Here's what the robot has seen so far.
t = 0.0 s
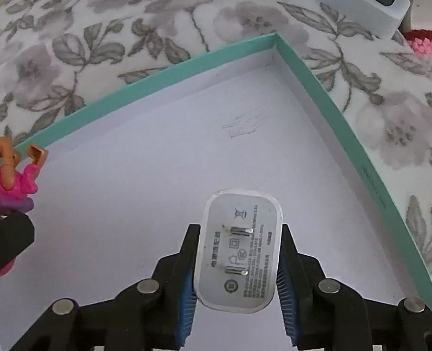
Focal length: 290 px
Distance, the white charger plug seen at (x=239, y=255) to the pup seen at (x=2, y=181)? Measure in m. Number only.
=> 0.117
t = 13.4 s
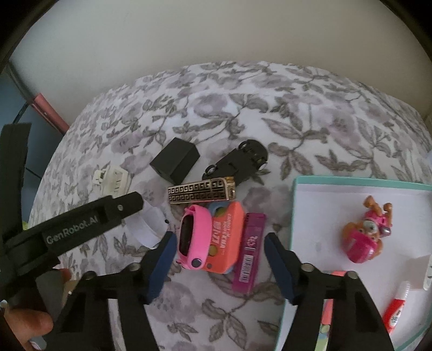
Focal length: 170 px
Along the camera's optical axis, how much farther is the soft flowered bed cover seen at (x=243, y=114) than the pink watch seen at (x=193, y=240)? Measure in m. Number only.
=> 0.105
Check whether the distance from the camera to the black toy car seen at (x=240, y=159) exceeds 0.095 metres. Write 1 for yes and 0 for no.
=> 1
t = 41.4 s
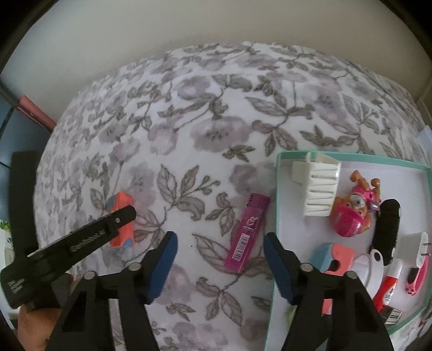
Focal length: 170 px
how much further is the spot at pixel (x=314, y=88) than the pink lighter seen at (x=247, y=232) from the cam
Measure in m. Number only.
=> 0.027
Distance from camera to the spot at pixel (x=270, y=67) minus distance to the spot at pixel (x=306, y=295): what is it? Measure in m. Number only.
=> 0.167
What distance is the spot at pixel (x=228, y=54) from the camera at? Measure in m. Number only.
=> 0.253
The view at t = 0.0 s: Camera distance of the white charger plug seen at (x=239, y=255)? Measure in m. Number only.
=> 0.092
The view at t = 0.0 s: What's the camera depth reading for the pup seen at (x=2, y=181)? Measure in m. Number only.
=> 0.112
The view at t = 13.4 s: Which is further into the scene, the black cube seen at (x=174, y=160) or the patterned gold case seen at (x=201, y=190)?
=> black cube
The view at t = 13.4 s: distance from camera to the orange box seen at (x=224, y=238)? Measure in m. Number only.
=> 0.144
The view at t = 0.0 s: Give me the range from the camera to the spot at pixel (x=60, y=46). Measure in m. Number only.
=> 0.210
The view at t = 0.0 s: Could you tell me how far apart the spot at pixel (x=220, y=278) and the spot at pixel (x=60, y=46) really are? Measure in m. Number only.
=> 0.237
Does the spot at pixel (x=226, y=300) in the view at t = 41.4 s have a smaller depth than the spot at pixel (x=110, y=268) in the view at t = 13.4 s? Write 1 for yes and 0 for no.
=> 1
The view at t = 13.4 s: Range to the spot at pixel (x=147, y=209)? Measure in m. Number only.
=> 0.172
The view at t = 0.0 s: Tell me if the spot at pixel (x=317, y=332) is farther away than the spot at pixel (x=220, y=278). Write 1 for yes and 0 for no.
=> 0
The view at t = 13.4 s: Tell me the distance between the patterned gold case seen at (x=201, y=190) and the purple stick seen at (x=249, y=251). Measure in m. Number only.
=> 0.071
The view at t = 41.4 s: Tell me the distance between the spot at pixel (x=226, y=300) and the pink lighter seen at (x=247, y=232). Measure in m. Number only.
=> 0.077
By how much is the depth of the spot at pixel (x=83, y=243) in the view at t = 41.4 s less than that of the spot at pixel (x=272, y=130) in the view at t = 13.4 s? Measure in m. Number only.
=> 0.120
